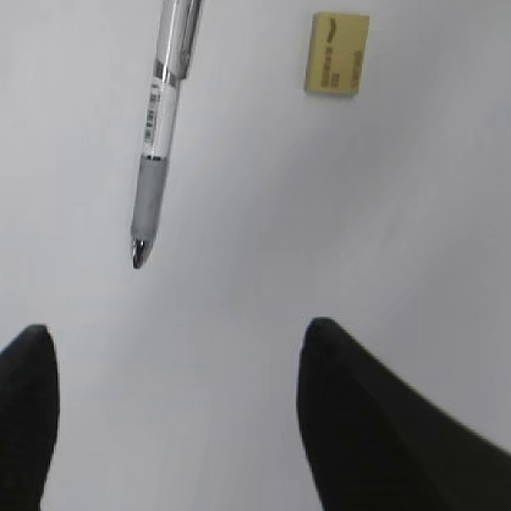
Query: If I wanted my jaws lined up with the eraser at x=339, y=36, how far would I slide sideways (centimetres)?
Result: right by 6.7 cm
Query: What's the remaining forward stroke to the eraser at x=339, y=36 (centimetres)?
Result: 15.2 cm
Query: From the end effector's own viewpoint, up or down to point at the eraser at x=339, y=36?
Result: up
